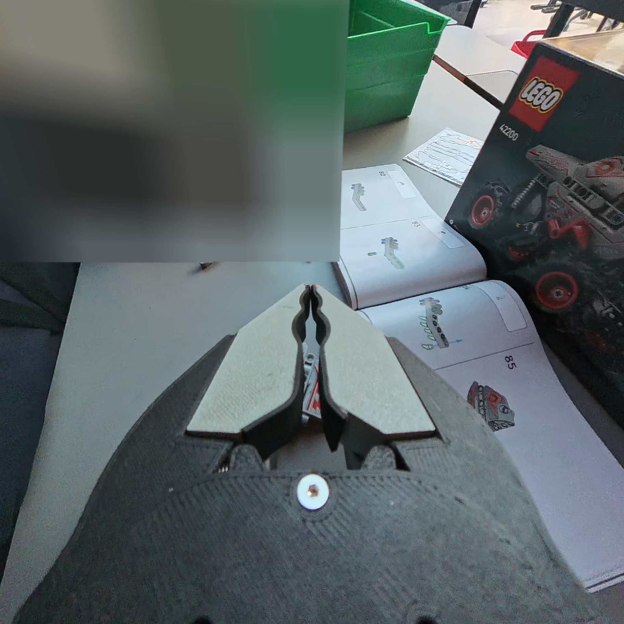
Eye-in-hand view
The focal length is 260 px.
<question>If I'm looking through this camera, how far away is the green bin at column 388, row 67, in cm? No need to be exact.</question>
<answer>Roughly 32cm.</answer>
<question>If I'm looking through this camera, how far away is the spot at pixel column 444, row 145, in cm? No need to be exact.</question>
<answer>Roughly 36cm.</answer>
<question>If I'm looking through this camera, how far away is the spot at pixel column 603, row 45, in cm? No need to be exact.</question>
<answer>Roughly 15cm.</answer>
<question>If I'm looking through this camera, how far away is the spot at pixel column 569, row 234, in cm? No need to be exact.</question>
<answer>Roughly 17cm.</answer>
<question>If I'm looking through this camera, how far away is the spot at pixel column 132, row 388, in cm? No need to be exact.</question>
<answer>Roughly 19cm.</answer>
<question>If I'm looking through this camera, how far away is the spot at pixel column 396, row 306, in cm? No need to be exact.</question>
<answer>Roughly 21cm.</answer>
